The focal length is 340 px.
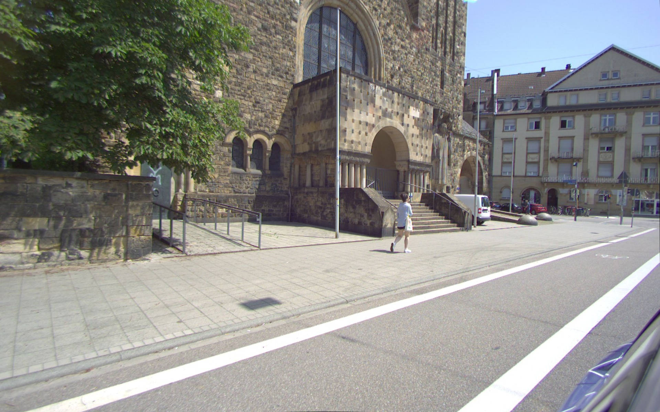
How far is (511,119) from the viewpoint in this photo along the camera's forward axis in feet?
182

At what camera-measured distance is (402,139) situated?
714 inches

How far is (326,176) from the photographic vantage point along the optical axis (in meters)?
16.0

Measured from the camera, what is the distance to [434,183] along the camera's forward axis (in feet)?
86.2

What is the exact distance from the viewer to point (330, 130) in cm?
1527

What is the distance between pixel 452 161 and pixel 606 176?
37.9 metres

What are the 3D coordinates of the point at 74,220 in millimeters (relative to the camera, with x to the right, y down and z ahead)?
(-4742, 334, 6431)

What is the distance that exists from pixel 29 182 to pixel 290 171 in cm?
1200

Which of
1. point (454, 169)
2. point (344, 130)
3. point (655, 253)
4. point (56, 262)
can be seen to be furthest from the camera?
point (454, 169)

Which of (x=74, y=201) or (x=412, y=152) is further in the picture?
(x=412, y=152)

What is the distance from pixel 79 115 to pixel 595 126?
6307 centimetres

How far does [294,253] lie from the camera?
868 centimetres

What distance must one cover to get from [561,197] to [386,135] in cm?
4621

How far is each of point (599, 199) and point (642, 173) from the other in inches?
239

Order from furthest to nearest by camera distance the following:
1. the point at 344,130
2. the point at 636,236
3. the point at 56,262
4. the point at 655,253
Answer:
the point at 636,236 > the point at 344,130 > the point at 655,253 > the point at 56,262

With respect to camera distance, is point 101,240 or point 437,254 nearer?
point 101,240

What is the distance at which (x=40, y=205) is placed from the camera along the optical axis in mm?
6111

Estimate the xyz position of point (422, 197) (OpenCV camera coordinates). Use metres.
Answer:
(5.41, -0.21, 19.04)

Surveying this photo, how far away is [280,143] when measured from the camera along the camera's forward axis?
56.6ft

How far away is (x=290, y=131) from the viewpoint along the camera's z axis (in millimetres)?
17470

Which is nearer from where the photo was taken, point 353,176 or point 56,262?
point 56,262

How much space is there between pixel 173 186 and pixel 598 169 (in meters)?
59.4

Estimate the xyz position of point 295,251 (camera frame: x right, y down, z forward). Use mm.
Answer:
(-777, 1248, 8902)
